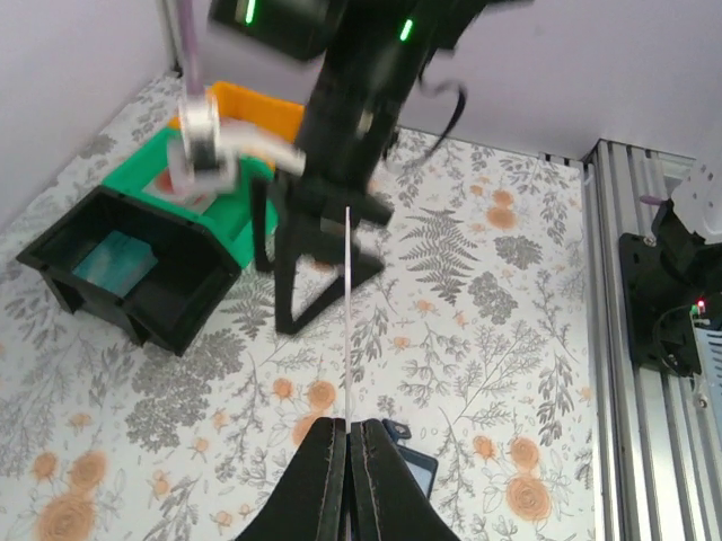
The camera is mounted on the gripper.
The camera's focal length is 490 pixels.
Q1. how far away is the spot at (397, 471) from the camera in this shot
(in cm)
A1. 7.0 cm.

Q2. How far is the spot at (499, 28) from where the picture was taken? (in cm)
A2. 70.6 cm.

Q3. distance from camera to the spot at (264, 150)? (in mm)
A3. 290 mm.

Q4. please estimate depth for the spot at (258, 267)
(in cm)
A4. 38.0 cm.

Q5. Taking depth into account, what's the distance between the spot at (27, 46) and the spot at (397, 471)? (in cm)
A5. 68.4 cm.

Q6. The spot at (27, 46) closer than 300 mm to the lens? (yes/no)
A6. No.

